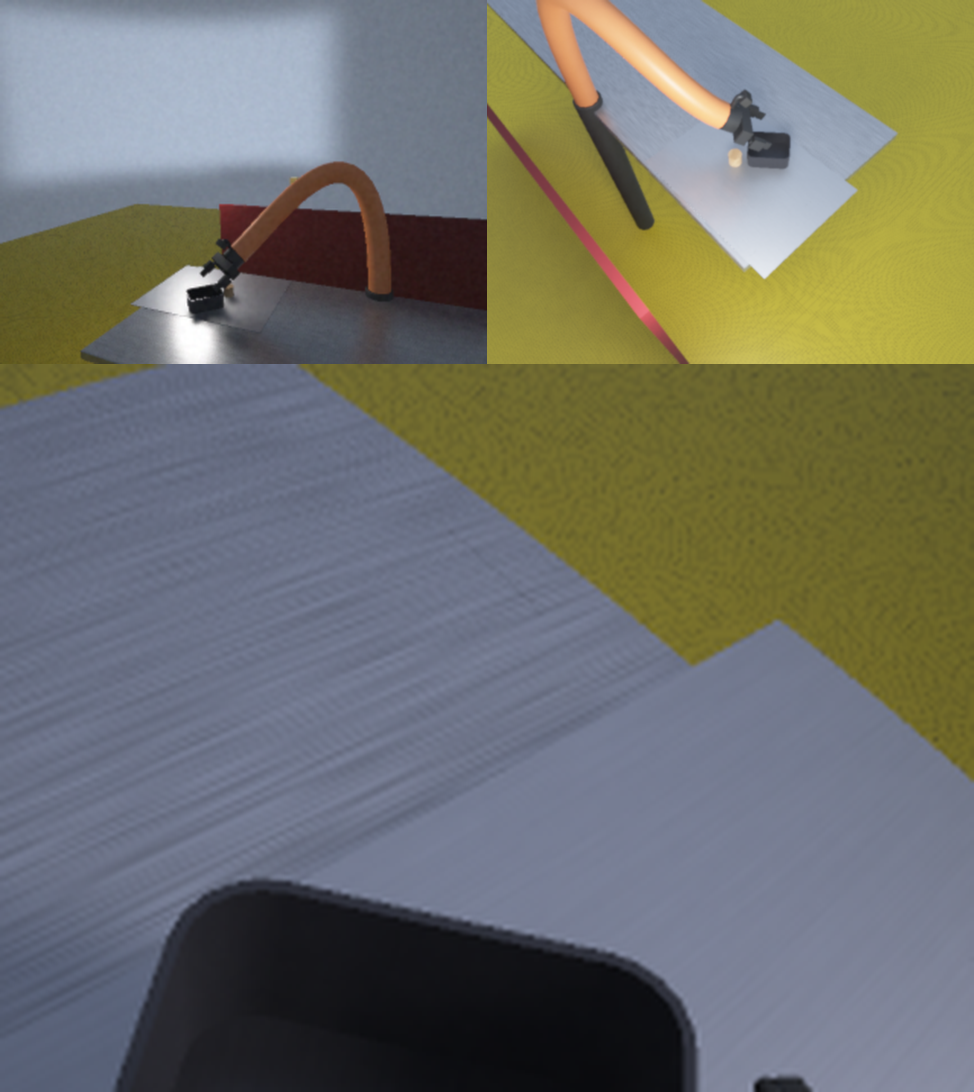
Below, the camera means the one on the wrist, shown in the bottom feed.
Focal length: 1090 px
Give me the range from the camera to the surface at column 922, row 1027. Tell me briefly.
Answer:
About 25.0 cm from the camera.
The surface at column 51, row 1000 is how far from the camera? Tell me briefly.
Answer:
Looks like 20.8 cm.
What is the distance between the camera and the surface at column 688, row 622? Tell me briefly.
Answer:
180.2 cm or so.
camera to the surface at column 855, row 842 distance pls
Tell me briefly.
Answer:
Estimated at 29.1 cm.
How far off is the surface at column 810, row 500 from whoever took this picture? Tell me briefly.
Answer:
222.6 cm.
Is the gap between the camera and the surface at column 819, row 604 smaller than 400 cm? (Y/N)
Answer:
Y
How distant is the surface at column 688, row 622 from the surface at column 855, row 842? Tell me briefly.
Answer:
I get 154.4 cm.
